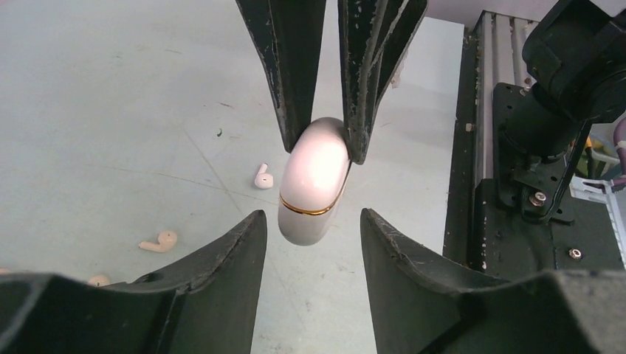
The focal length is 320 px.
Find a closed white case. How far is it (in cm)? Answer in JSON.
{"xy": [314, 169], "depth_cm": 11.8}
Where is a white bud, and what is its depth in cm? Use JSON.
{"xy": [263, 177], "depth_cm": 31.6}
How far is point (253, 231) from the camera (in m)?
0.129
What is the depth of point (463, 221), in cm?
30.9
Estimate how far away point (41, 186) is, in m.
0.300
